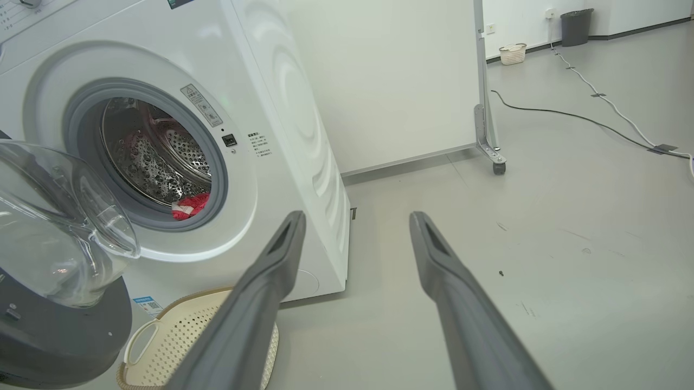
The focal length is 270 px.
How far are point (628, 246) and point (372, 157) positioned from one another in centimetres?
84.7

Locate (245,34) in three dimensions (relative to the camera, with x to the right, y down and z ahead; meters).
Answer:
(-0.162, -0.287, 0.428)

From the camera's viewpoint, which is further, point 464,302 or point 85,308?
point 85,308

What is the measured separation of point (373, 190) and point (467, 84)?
0.54 metres

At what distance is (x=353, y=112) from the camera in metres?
1.05

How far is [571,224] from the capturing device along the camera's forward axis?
0.71m

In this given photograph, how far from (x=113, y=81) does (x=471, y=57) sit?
1.01 m

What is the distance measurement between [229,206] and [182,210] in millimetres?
144

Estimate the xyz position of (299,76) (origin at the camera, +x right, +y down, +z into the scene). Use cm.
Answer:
(-13.1, -37.8, 74.2)

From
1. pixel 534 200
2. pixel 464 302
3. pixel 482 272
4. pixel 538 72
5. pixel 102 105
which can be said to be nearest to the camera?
pixel 464 302

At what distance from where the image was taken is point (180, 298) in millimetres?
721

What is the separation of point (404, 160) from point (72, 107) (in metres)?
1.02

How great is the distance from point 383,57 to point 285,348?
0.96m

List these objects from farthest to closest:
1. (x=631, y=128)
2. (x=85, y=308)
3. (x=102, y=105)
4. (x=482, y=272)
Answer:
(x=631, y=128) → (x=482, y=272) → (x=102, y=105) → (x=85, y=308)

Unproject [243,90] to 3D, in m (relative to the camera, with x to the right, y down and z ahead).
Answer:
(-0.169, -0.202, 0.440)

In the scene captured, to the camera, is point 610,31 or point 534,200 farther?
point 610,31

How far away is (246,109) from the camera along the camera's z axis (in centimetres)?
45.6

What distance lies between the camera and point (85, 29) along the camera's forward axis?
1.294 ft

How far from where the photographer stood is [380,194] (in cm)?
114.1

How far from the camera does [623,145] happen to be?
939 mm

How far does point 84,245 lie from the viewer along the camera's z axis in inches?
15.69

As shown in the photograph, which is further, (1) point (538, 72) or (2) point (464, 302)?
(1) point (538, 72)

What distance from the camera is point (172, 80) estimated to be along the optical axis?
17.62 inches
